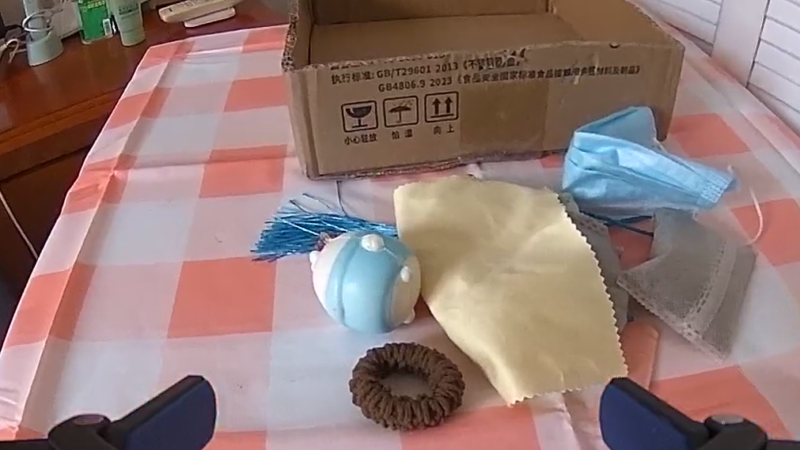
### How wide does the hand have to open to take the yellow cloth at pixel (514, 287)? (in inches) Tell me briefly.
Looks like 3.0 inches.

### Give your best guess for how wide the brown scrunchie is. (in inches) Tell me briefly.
roughly 1.8 inches

